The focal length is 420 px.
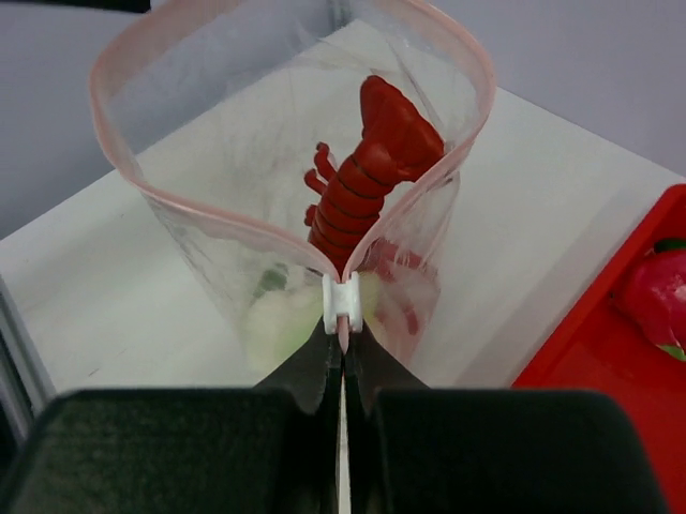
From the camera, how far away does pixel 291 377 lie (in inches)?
3.33

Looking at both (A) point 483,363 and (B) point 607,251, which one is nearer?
(A) point 483,363

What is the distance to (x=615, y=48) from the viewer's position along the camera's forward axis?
18.38 inches

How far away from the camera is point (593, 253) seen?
1.522 feet

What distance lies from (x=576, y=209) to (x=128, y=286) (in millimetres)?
551

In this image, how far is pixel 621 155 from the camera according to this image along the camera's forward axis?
0.529m

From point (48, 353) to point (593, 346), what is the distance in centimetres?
58.8

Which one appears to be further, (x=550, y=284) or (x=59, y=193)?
(x=59, y=193)

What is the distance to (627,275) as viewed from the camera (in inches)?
14.88

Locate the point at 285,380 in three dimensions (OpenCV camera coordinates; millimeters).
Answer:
(-12, 23, 83)

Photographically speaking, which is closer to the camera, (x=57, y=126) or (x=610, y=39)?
(x=610, y=39)

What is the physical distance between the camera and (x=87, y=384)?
0.453 metres

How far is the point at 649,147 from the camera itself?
509 mm

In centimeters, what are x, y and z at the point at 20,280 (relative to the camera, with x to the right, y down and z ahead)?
(-42.6, 2.4, 54.1)

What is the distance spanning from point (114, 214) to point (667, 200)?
659mm

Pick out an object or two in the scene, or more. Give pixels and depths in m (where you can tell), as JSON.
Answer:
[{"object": "tray", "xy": [600, 333], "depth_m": 0.406}, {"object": "cauliflower", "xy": [281, 322]}, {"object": "pink zipper", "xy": [249, 222]}]

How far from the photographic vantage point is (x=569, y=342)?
347 millimetres

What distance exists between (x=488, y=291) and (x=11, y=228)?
2.249 feet
